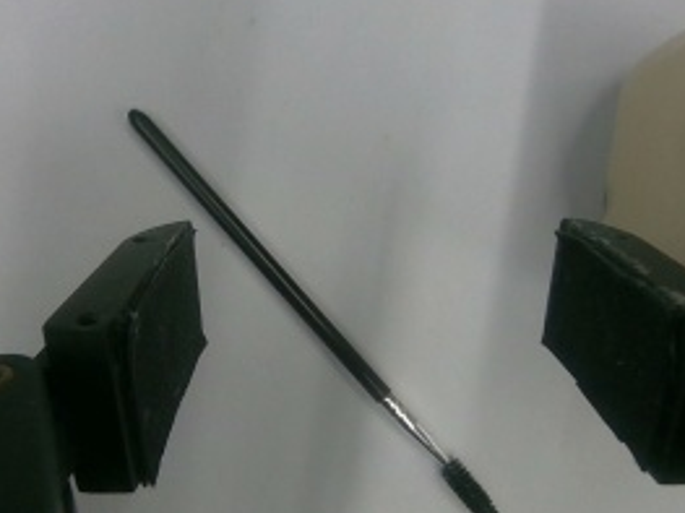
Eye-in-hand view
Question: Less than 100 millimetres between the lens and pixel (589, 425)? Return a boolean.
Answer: false

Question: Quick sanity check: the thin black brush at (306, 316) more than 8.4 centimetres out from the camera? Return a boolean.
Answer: true

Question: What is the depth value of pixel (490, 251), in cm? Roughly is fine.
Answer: 18 centimetres

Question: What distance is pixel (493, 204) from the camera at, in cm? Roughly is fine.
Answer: 18 centimetres

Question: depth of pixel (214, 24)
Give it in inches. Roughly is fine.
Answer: 7 inches

